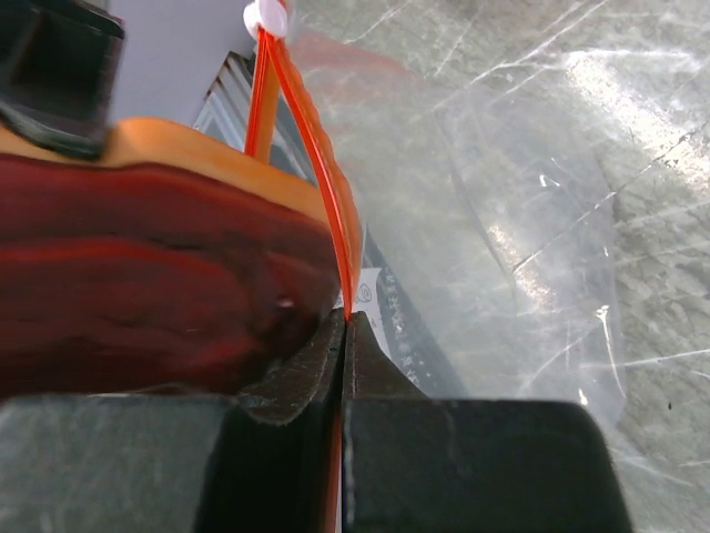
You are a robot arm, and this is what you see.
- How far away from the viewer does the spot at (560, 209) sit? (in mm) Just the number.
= 374
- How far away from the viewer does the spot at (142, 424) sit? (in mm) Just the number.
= 32
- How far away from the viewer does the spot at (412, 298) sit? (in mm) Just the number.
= 469
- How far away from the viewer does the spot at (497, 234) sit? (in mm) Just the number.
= 410
